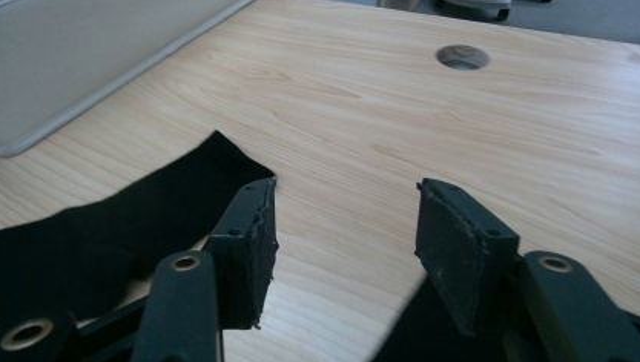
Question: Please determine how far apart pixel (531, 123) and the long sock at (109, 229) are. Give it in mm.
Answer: 304 millimeters.

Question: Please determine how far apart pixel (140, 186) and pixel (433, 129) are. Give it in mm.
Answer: 217 millimeters.

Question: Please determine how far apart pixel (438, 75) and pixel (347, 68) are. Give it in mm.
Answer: 84 millimeters.

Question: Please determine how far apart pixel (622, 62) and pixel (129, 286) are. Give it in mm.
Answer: 426 millimeters.

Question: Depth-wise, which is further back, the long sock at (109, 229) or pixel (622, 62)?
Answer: Pixel (622, 62).

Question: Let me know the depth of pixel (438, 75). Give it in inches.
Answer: 11.9 inches.

